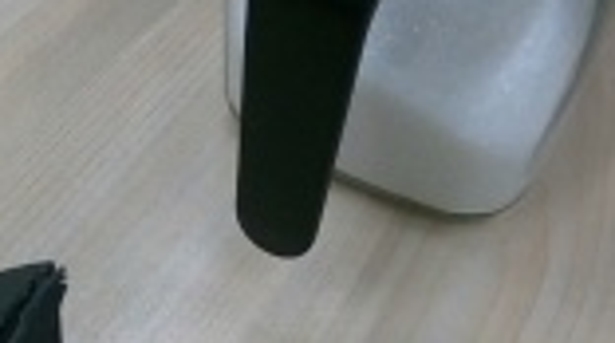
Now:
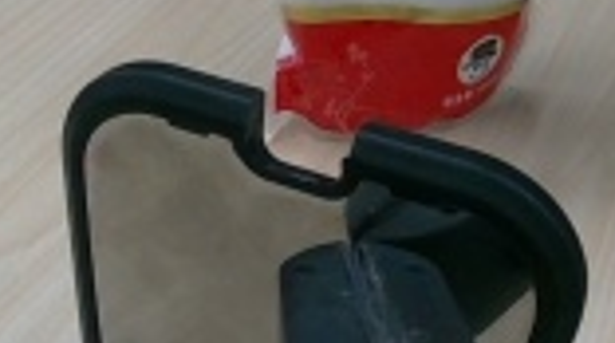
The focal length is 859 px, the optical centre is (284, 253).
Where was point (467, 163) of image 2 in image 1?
moved
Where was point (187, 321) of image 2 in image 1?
out of view
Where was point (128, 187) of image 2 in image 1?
out of view
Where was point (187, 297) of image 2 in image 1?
out of view
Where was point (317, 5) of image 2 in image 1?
out of view
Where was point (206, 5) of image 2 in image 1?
out of view
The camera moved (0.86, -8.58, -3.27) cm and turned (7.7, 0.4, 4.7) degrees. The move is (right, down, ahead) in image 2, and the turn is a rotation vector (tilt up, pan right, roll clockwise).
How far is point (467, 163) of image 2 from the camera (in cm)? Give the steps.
In image 1: it moved, so can't triangulate
Estimated depth ≈ 10.9 cm
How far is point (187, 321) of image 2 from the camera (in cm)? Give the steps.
In image 1: out of view, so can't triangulate
Estimated depth ≈ 15.4 cm
